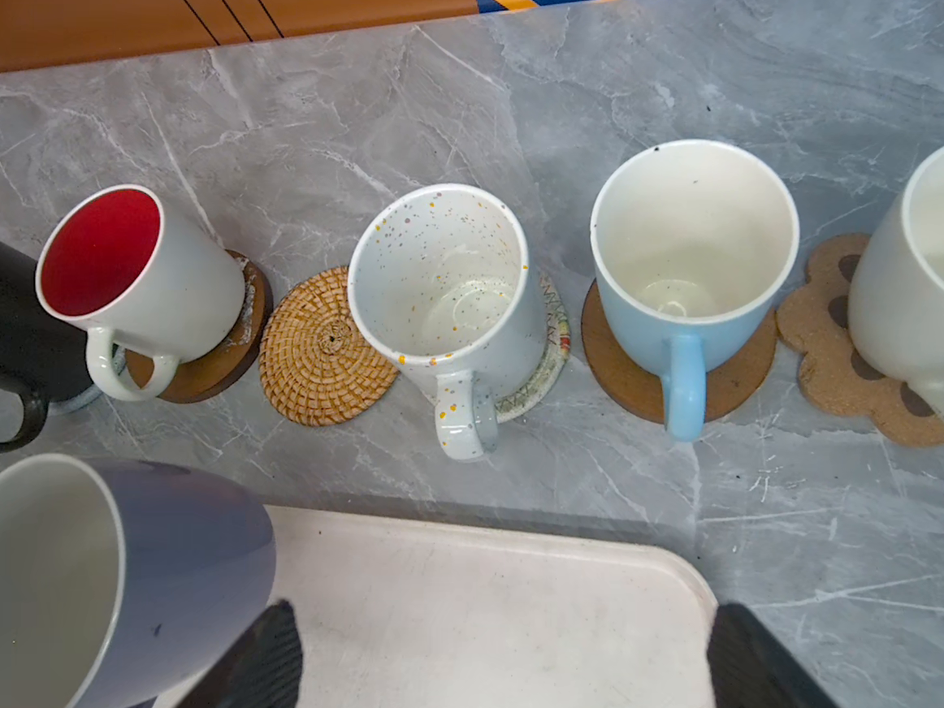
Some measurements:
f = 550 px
TCP centering move for the cream tray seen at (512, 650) (millimetres; count right and down as positive): (+2, +181)
fingertip plane to the dark brown coaster seen at (211, 370) (millimetres): 259
the paw coaster seen at (824, 330) distance (gripper tips) (millimetres): 280
the cream tray offset from fingertips along pointing direction (millimetres): 117
